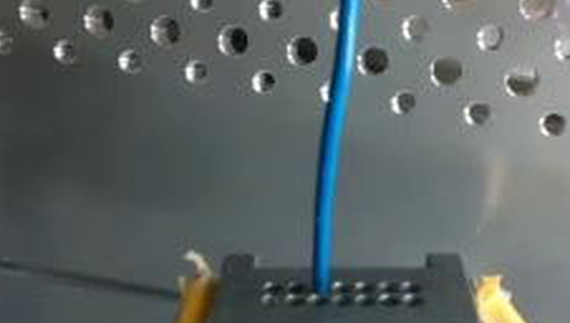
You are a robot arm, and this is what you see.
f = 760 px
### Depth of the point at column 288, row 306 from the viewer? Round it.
about 11 centimeters

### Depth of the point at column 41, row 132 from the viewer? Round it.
about 23 centimeters

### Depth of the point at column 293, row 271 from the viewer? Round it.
about 12 centimeters

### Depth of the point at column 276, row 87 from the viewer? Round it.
about 22 centimeters

